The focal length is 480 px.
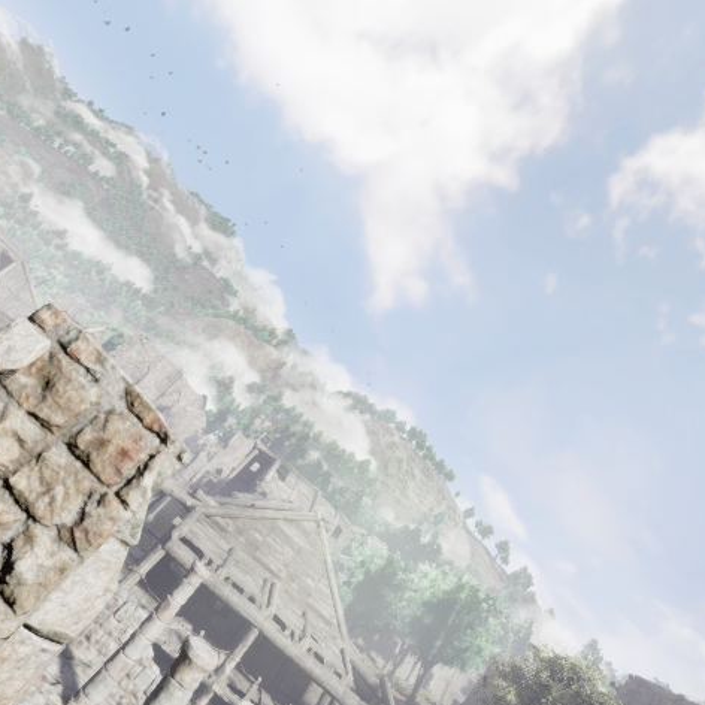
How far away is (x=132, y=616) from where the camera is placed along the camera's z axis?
1569cm

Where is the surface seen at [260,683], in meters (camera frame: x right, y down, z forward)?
(-3.52, 13.06, 19.82)

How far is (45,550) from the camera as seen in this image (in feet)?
9.43

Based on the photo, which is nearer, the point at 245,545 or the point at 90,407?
the point at 90,407

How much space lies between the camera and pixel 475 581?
3127 cm

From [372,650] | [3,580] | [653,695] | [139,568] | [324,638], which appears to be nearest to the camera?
[3,580]

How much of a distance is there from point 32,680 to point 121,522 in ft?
3.91

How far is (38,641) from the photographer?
121 inches

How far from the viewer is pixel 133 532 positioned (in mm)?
3282

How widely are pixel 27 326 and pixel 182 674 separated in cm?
628

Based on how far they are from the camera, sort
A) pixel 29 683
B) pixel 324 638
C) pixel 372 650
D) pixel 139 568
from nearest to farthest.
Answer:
1. pixel 29 683
2. pixel 139 568
3. pixel 324 638
4. pixel 372 650

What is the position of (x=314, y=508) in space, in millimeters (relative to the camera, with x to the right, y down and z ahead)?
(-2945, 12833, 40395)

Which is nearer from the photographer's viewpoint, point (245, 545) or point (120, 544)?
point (120, 544)

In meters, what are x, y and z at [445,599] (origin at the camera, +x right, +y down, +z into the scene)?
(6.05, 15.62, 30.56)

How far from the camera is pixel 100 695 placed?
12.6 metres

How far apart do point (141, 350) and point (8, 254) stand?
14.4 meters

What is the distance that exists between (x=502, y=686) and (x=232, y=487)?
32.1 meters

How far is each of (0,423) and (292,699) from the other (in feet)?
75.9

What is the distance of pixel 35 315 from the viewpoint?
122 inches

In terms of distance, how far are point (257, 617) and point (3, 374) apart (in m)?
18.1

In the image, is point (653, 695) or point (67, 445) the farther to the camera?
point (653, 695)

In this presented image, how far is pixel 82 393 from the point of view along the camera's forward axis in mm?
3065

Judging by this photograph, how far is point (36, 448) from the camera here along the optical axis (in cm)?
295
